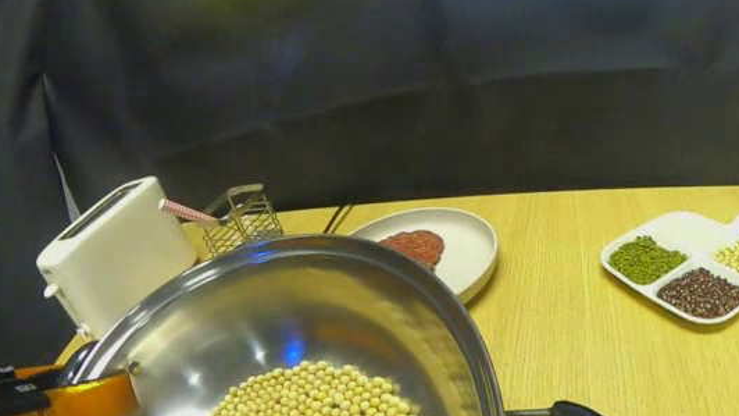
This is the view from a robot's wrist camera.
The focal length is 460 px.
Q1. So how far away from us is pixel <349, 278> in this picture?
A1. It's about 9.7 in away.

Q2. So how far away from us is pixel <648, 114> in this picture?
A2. It's about 20.4 in away.

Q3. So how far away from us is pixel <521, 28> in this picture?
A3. It's about 21.3 in away.

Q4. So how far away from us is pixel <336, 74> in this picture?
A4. It's about 26.8 in away.

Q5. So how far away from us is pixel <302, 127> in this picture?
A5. It's about 29.6 in away.

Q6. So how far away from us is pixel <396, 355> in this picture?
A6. It's about 8.9 in away.

